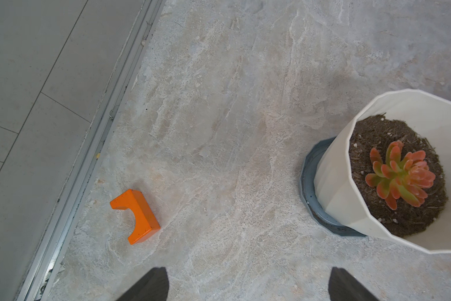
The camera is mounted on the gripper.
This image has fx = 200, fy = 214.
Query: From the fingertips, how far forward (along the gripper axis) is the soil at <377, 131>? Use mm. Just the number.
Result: 155
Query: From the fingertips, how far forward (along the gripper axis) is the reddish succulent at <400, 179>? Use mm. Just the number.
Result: 103
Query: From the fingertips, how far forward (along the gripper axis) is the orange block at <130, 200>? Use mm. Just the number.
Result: 145
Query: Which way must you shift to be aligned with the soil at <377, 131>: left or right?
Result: right
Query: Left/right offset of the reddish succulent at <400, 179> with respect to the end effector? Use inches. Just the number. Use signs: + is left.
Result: -5.9
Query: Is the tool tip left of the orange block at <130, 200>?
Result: Nope
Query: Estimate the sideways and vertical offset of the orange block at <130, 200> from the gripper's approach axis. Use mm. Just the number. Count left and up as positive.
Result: (153, -67)
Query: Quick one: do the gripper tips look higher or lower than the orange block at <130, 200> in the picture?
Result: Lower
